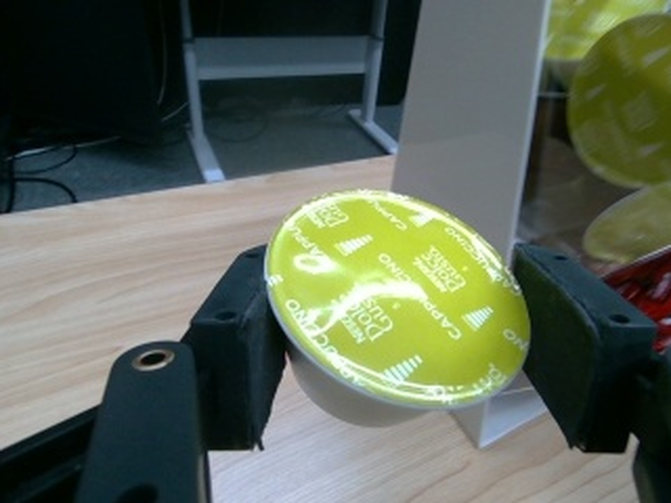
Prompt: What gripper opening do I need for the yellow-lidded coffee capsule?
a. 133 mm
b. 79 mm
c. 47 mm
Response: c. 47 mm

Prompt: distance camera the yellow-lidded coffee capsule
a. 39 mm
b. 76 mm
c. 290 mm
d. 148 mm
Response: b. 76 mm

